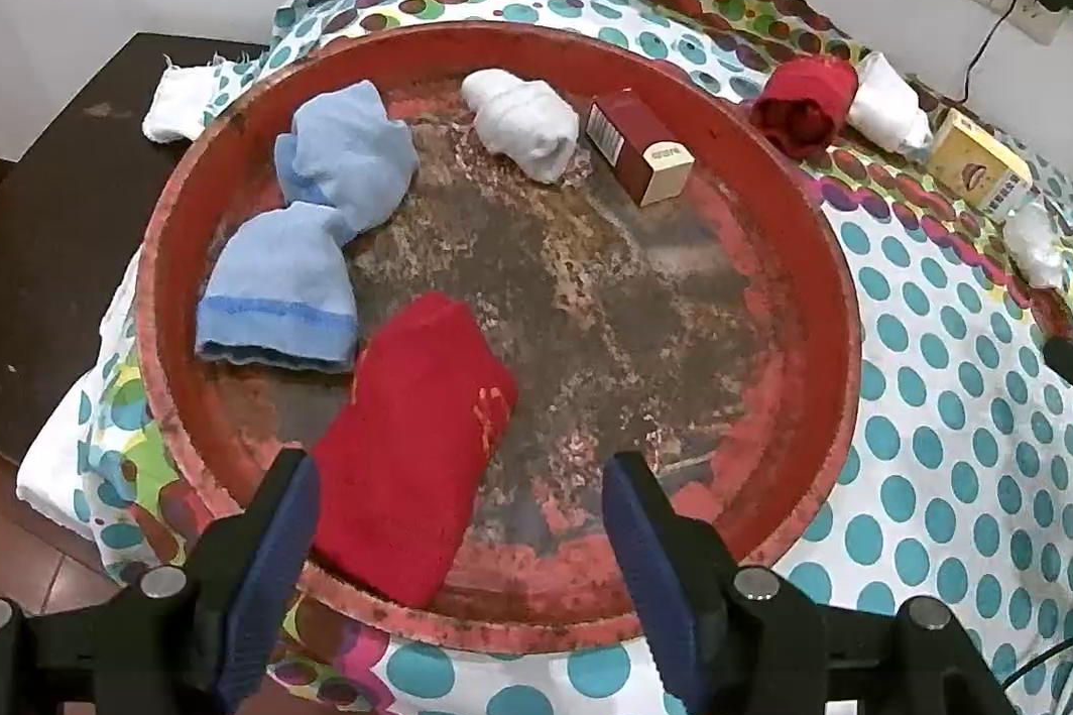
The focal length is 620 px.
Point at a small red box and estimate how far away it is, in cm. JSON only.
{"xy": [637, 149], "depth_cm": 30.3}
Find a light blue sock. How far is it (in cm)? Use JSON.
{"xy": [310, 235], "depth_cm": 23.9}
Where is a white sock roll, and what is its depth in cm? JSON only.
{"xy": [521, 109], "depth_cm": 30.2}
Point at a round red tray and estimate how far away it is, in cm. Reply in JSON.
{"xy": [824, 245], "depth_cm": 27.0}
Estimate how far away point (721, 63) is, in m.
0.409
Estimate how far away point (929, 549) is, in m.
0.217
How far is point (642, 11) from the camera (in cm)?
41.2
